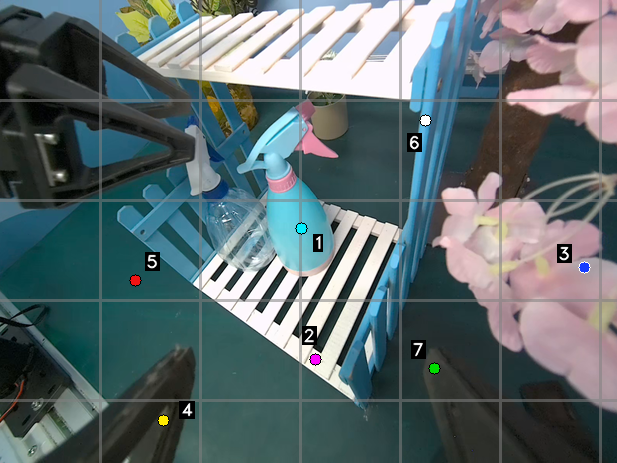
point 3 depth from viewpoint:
0.091 m
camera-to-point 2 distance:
0.320 m
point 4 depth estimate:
0.084 m
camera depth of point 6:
0.136 m
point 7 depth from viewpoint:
0.095 m
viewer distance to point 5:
0.454 m
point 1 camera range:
0.311 m
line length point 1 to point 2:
0.150 m
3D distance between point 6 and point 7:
0.109 m
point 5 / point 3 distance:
0.546 m
